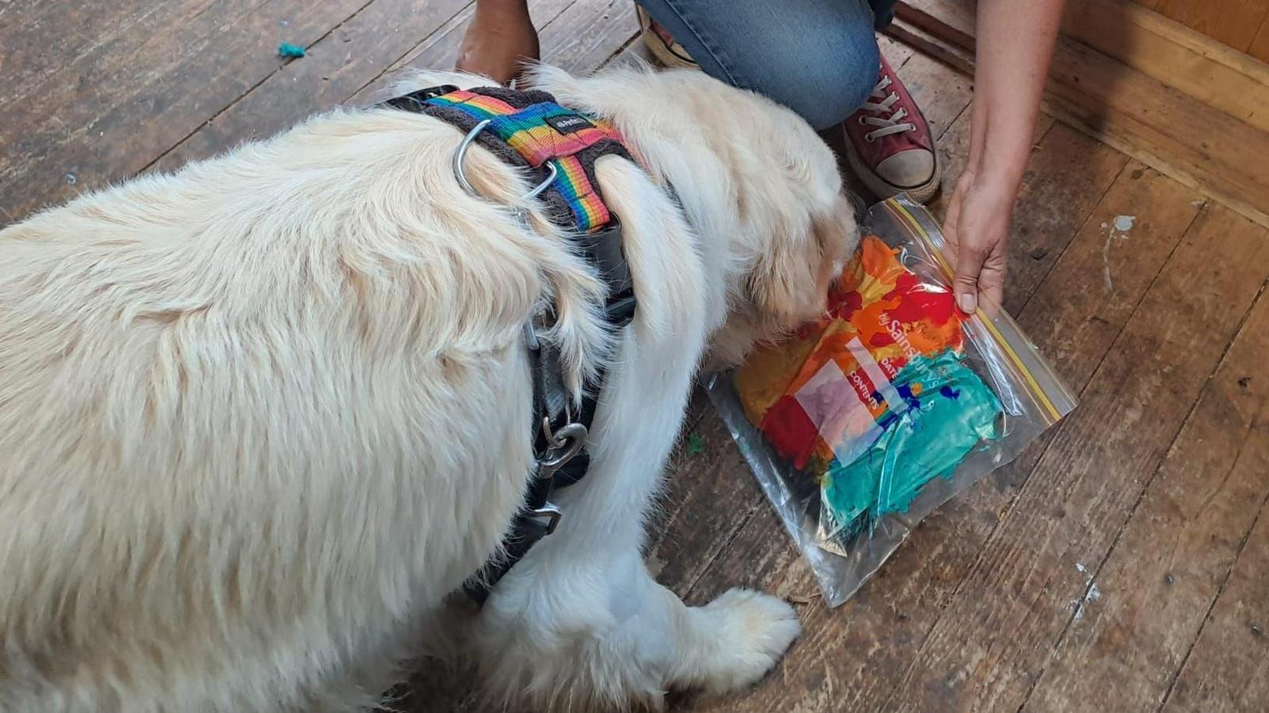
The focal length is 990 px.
Need depth of the metal d-ring at x=463, y=155 from the camera.
A. 544 mm
B. 851 mm
C. 347 mm
D. 1333 mm
=> A
In this picture, how far from the camera is the red canvas sneaker at x=892, y=142?
A. 1832 mm
B. 3263 mm
C. 1028 mm
D. 577 mm
=> C
In terms of distance from the camera, does the clear plastic zip bag exceed the spot at x=50, y=258?
A. No
B. Yes
=> B
From where the camera is, is the spot at x=141, y=444 the more distant one compared to the spot at x=1266, y=168?
A. No
B. Yes
=> A
Q: distance between the spot at x=50, y=258 and the clear plastic zip bag at x=886, y=401?
A. 1253 mm
B. 593 mm
=> B
I'd like the distance from the camera to the spot at x=1156, y=34.
A. 651 mm
B. 984 mm
C. 430 mm
D. 284 mm
=> B
The red canvas sneaker at x=892, y=142 to the metal d-ring at x=463, y=155, how far?
A. 2089 mm
B. 616 mm
C. 1134 mm
D. 334 mm
=> B
